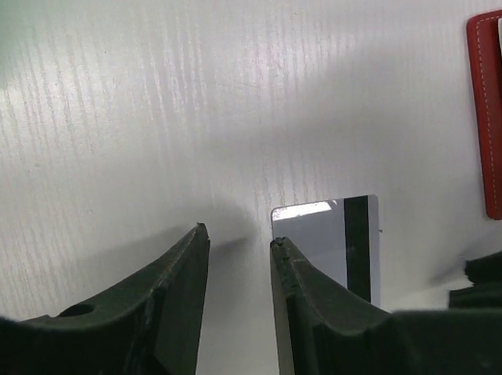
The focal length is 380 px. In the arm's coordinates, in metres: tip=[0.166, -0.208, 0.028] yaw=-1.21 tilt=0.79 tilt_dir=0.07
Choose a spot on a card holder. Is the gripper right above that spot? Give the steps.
Card holder: pixel (483, 26)
Going straight down, the gripper lands at: (227, 237)
Offset right in the picture ≈ 0.124 m
Offset up in the picture ≈ 0.096 m
Picture right, in the arm's axes = (cos(yaw), sin(yaw)) = (cos(-1.21), sin(-1.21)) = (0.353, -0.936)
Picture up, in the arm's axes = (-sin(yaw), cos(yaw)) = (0.936, 0.353)
Move = offset right · picture right + offset up · picture up = 0.124 · (0.353, -0.936) + 0.096 · (0.936, 0.353) = (0.134, -0.082) m
New position = tip + move = (0.166, -0.208) + (0.134, -0.082) = (0.300, -0.290) m
Distance to move = √(0.134² + (-0.082)²) = 0.157 m
Lined up (within 0.02 m)? 0.157 ≥ 0.02, so no
